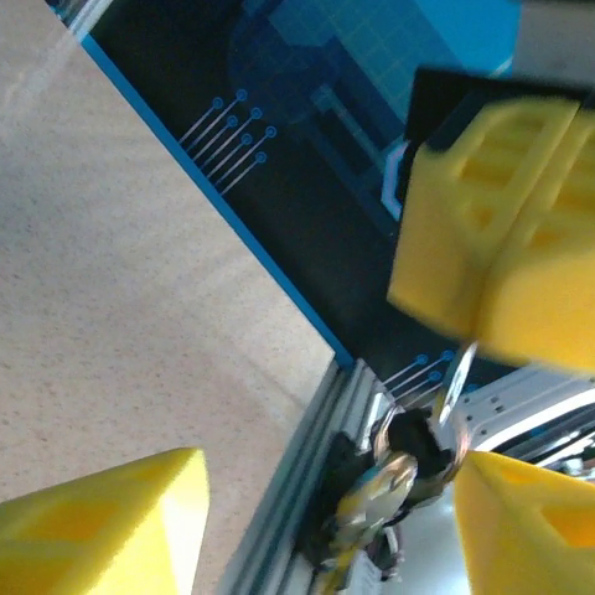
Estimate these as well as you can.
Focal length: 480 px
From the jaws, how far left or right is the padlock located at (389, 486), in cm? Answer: Taken left-right from the claw, the padlock located at (389, 486) is located 5.8 cm right.
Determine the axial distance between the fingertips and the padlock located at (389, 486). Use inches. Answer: Looking down the gripper's axis, the fingertips are behind the padlock located at (389, 486) by 10.5 in.
